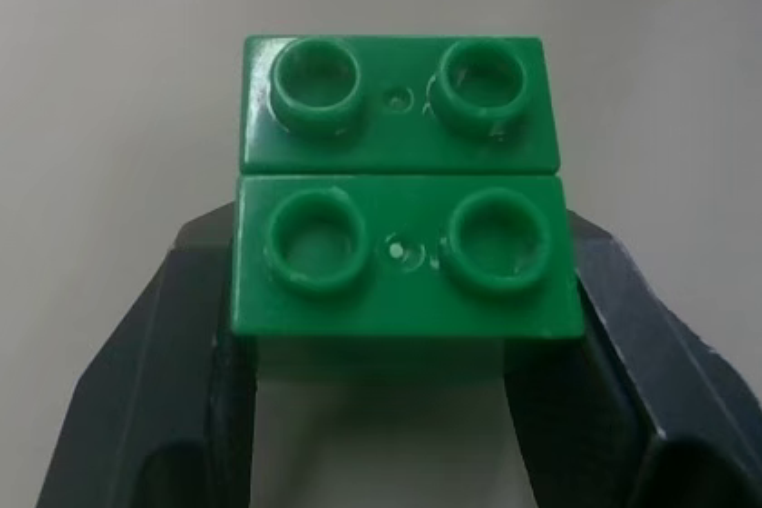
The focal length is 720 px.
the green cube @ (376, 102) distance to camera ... 0.078 m
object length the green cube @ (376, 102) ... 0.034 m
